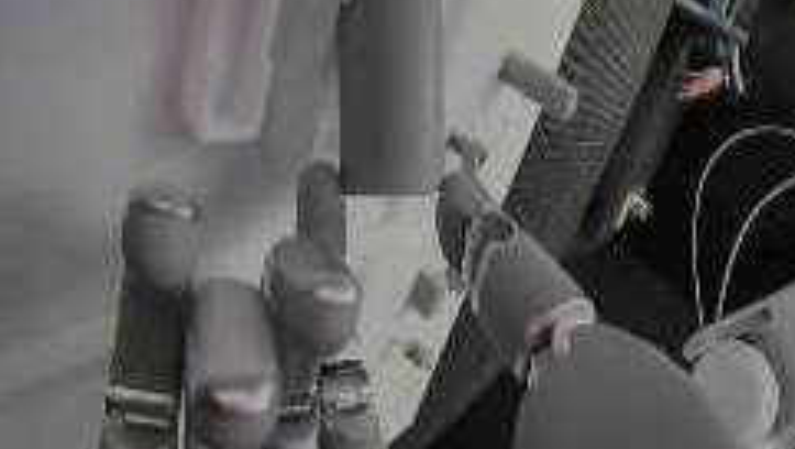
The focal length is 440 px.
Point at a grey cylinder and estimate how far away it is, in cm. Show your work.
Position in the image: (387, 41)
Edge pixels: (341, 69), (443, 69)
Apparent size = 443 - 341 = 102 px
True size ~ 2.9 cm
Depth = focal length * true size / apparent size = 440 * 2.9 / 102 = 12.5 cm
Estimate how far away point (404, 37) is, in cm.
11.4
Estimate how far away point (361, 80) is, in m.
0.118
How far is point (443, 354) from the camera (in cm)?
43.4
